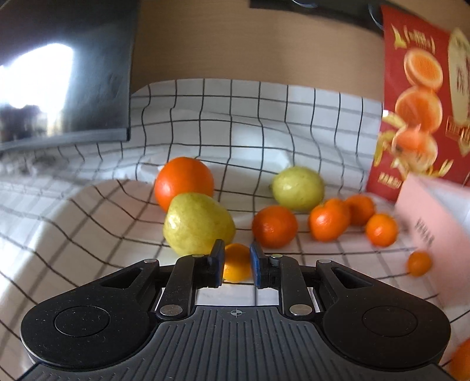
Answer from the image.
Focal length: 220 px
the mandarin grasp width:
4.6 centimetres.
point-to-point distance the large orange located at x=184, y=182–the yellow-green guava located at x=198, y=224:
7.2 centimetres.
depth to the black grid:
20.0 centimetres.
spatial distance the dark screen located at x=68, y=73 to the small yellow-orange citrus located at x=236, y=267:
33.0 centimetres.
